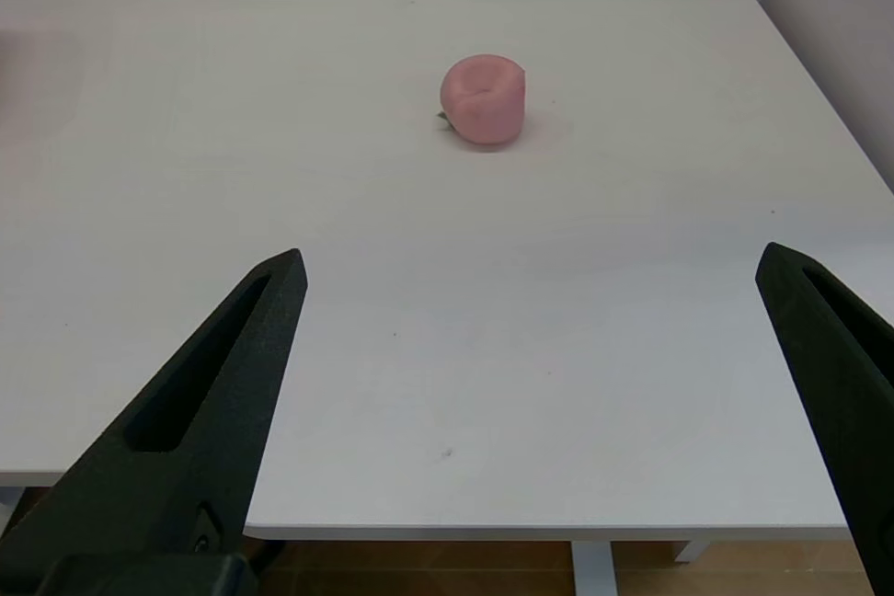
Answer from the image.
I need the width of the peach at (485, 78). 58 millimeters.
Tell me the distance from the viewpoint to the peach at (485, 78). 421 millimeters.
